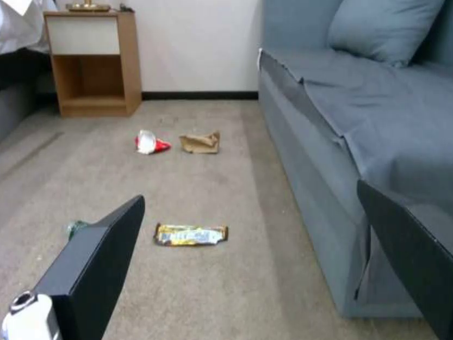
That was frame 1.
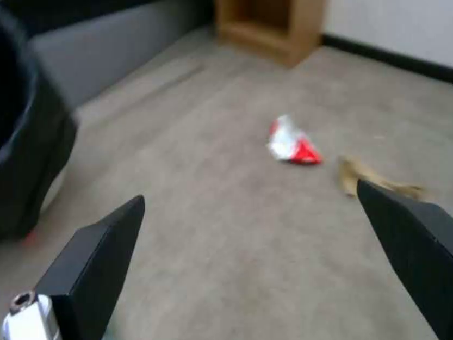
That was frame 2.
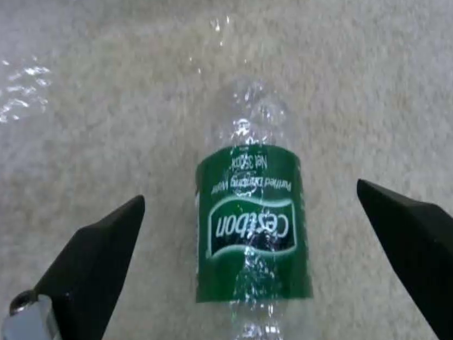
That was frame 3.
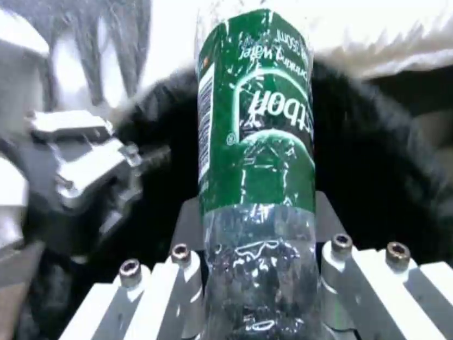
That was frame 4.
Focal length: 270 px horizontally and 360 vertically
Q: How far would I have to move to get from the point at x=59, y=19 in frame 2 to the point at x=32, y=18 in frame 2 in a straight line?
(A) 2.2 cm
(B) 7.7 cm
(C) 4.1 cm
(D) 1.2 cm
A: (B)
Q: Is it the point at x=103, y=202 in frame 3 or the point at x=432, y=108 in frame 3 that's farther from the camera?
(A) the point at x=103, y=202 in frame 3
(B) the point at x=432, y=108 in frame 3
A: (B)
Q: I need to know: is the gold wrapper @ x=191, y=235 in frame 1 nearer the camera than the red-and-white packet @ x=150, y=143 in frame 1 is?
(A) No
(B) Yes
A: (B)
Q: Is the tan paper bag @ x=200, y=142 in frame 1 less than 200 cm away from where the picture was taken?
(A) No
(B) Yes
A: (B)
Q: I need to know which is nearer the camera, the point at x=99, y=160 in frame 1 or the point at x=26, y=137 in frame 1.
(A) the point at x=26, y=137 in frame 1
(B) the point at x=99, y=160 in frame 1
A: (B)
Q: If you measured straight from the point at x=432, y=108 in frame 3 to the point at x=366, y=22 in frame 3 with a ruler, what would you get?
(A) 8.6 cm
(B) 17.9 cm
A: (A)
